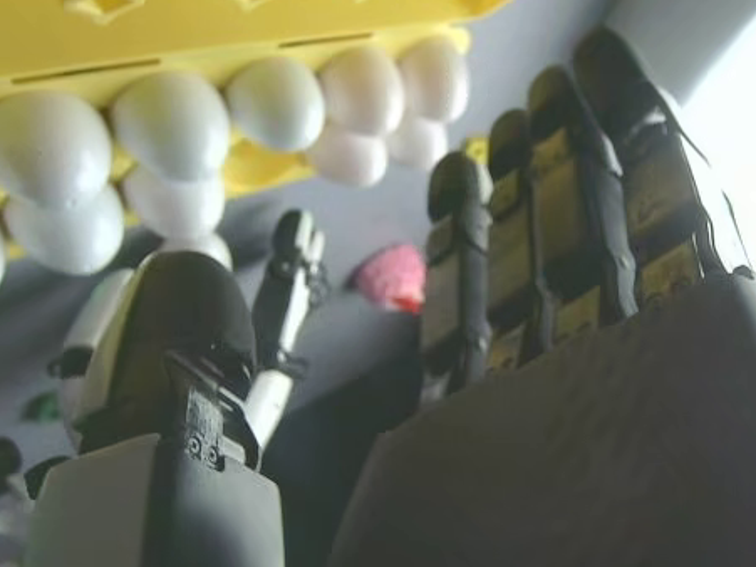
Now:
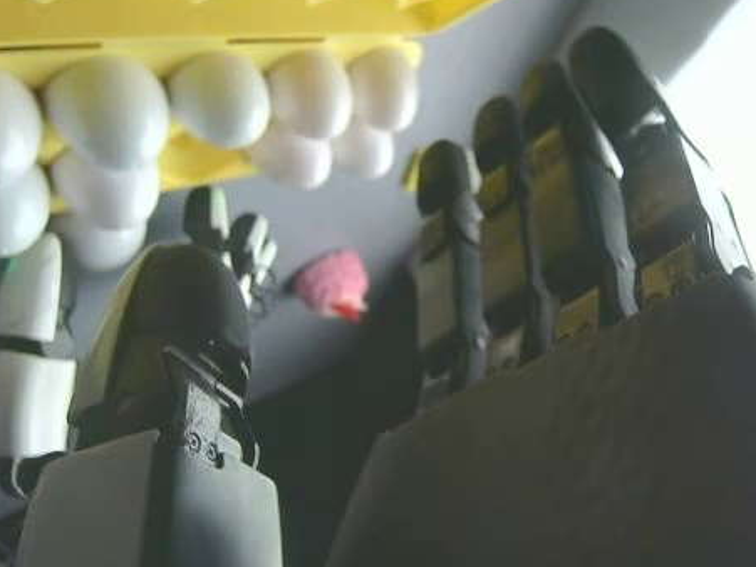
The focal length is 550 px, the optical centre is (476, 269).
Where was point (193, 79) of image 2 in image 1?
[249, 87]
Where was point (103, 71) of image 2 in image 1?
[163, 86]
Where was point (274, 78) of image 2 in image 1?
[326, 78]
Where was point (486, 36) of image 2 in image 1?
[534, 14]
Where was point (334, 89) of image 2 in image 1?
[385, 85]
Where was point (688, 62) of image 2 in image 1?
[750, 23]
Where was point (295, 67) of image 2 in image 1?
[346, 66]
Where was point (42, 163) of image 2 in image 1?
[114, 181]
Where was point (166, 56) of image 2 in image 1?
[222, 65]
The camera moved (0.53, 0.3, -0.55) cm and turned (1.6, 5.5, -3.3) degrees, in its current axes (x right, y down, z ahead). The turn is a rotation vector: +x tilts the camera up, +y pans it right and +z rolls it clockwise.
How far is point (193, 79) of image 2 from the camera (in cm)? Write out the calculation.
Match in image 1: (249, 87)
Lens distortion: small
Corrected for the turn = (249, 87) rotated by (-1.6, -5.5, 3.3) degrees = (198, 81)
Disparity in x = 198 - 193 = 5 px, too small to triangulate
Estimated depth: about 23.0 cm
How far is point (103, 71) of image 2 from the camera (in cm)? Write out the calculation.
Match in image 1: (163, 86)
Lens distortion: small
Corrected for the turn = (163, 86) rotated by (-1.6, -5.5, 3.3) degrees = (104, 72)
Disparity in x = 104 - 103 = 1 px, too small to triangulate
Estimated depth: about 20.5 cm
